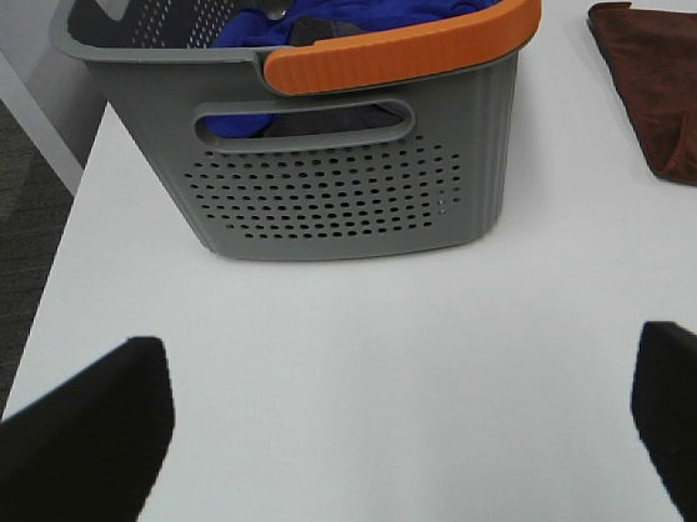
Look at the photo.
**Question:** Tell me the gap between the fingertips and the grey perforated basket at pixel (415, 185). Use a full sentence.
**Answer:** Right now, the grey perforated basket at pixel (415, 185) is 26.5 centimetres from the gripper tips.

